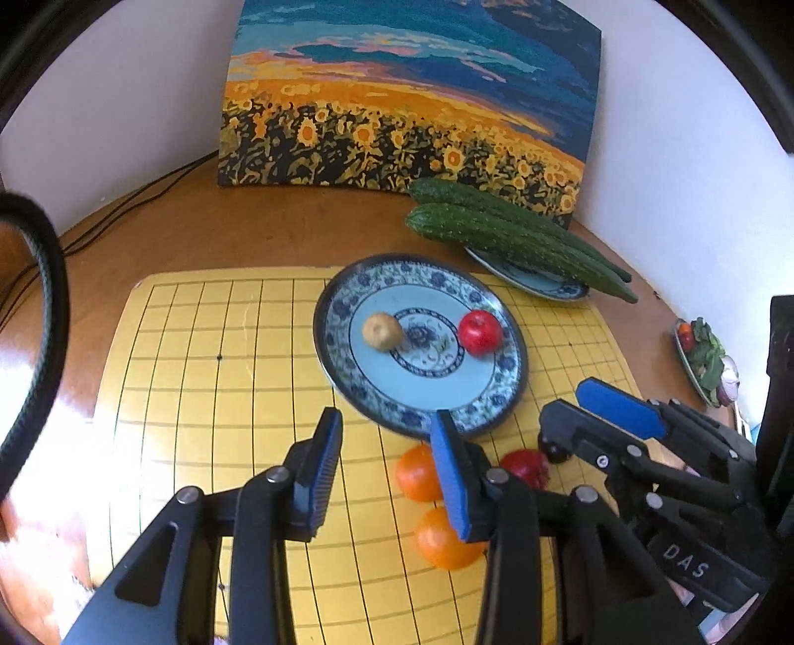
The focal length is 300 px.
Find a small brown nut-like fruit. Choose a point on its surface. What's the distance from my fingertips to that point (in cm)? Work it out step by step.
Where the fingertips would meet: pixel (383, 416), depth ≈ 13.1 cm
Small brown nut-like fruit: pixel (381, 332), depth ≈ 17.7 cm
Forward = object depth − fingertip depth = 17.7 − 13.1 = 4.6 cm
Right of the fingertips ≈ -0.1 cm
Down from the fingertips ≈ -3.8 cm
Distance = √(forward² + right² + down²) = √(4.6² + (-0.1)² + (-3.8)²) = 6.0 cm
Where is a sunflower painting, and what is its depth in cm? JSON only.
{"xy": [378, 95], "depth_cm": 25.5}
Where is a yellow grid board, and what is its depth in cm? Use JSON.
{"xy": [213, 379], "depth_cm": 15.9}
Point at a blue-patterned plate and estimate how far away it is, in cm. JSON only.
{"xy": [428, 375], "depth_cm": 18.8}
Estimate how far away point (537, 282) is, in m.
0.272
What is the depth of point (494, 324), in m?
0.189
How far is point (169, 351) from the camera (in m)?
0.161
